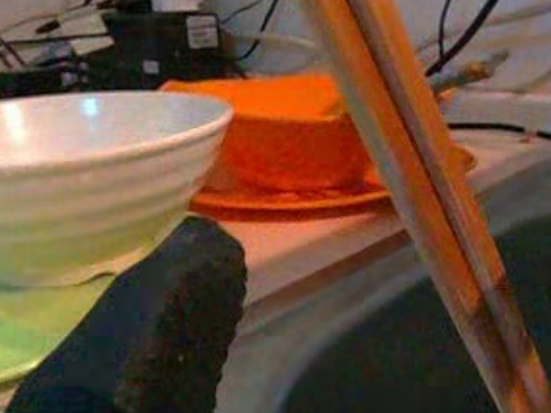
distance from camera to point (496, 377) (inches):
4.6
distance from camera to point (7, 171) (inches):
8.8
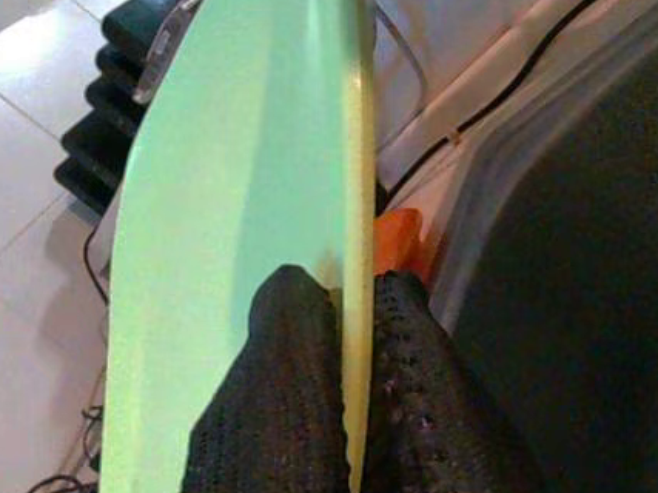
distance from camera to point (620, 88) (inches):
14.2
distance from camera to point (268, 0) (inches):
6.3
